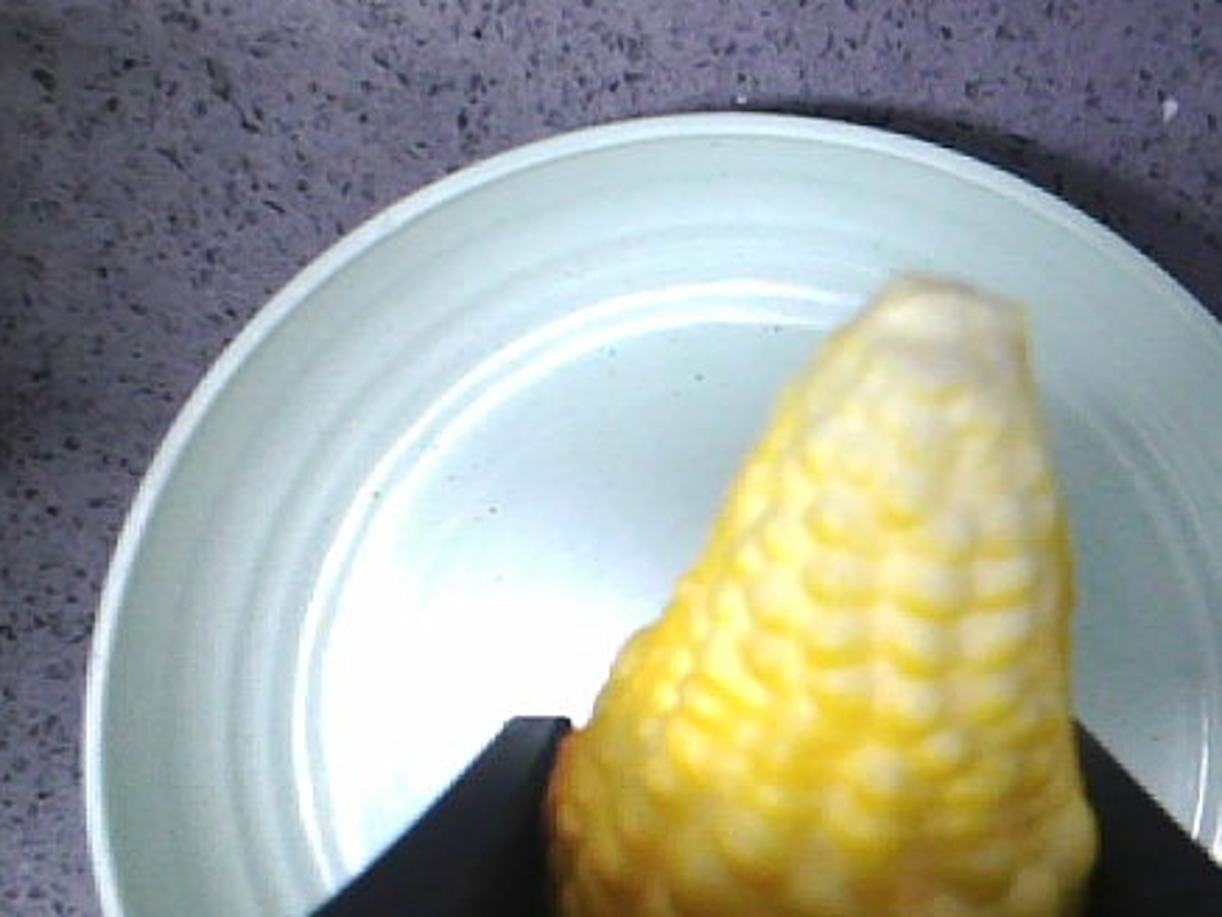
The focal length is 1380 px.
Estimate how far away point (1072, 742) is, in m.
0.098
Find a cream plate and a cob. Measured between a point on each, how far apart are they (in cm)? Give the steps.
Cream plate: at (454, 459), depth ≈ 22.8 cm
Cob: at (829, 837), depth ≈ 8.7 cm
Gap across the image ≈ 6.3 cm
Depth gap = 22.8 - 8.7 = 14.1 cm
Straight-line distance = √(gap across the image² + depth gap²) = √(6.3² + 14.1²) = 15.4 cm
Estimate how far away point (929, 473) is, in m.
0.085
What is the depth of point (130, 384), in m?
0.240
